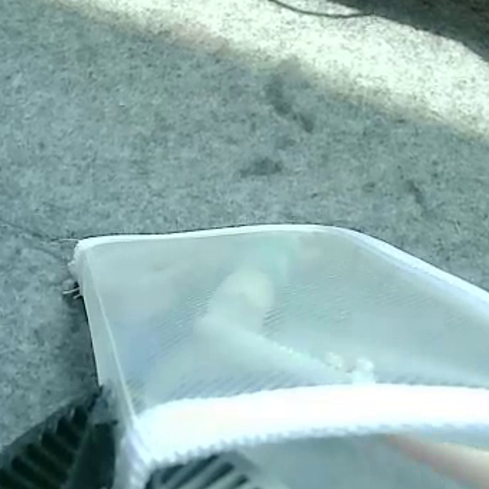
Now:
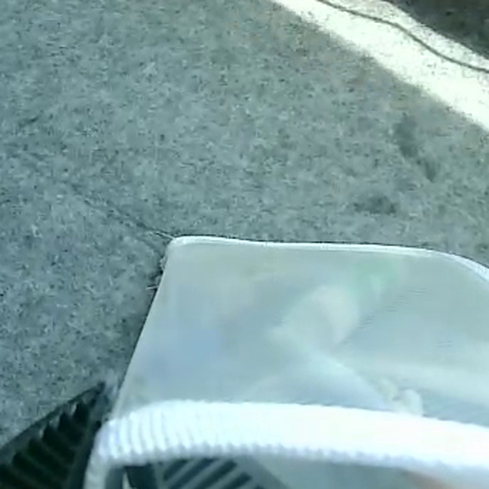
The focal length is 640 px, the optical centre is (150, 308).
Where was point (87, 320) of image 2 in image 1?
[0, 339]
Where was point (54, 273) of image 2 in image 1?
out of view
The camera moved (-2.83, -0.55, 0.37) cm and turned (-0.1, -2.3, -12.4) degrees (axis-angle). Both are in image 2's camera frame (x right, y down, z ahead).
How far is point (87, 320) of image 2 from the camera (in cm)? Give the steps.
Same point in image 1: (0, 339)
Lens distortion: small
Corrected for the turn = (0, 339) rotated by (0.1, 2.3, 12.4) degrees = (24, 308)
Shift in x = 24 - 87 = -63 px
Pixels from centre = 24 - 150 = -126 px
Depth = (focal length * move right - pixels from centre * move ahead) / shift = (640 * (-2.83) - (-126) * 0.37) / (-63) = (-1811.2 - (-46.62)) / (-63) = -1764.58 / (-63) = 28.0 cm
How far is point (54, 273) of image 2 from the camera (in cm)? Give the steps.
Same point in image 1: out of view, so can't triangulate
Estimated depth ≈ 29.2 cm
